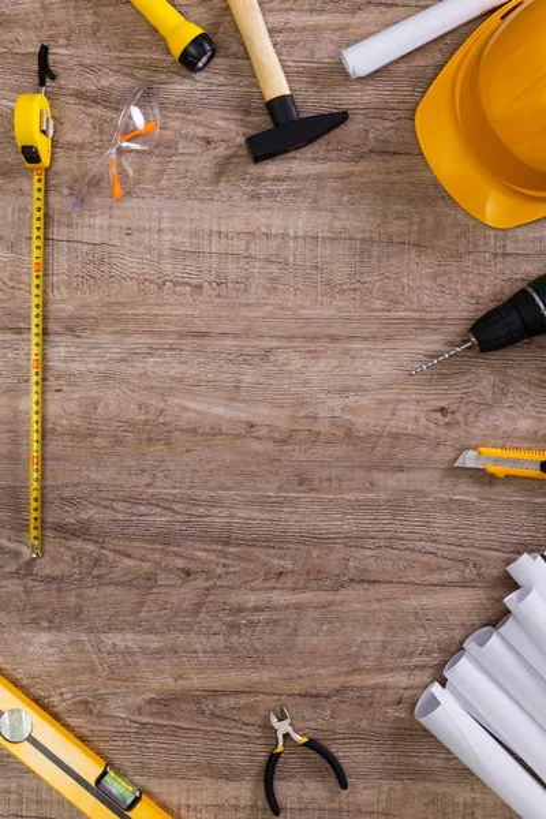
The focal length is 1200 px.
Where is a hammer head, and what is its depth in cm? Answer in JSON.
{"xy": [294, 134], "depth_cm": 123.4}
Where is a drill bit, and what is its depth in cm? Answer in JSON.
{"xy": [444, 356], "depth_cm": 125.4}
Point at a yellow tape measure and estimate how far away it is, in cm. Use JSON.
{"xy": [34, 160], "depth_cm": 123.8}
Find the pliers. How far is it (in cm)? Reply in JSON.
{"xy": [279, 750], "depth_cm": 127.0}
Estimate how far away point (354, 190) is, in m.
1.26
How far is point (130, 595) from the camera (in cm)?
128.1
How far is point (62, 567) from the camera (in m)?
1.28
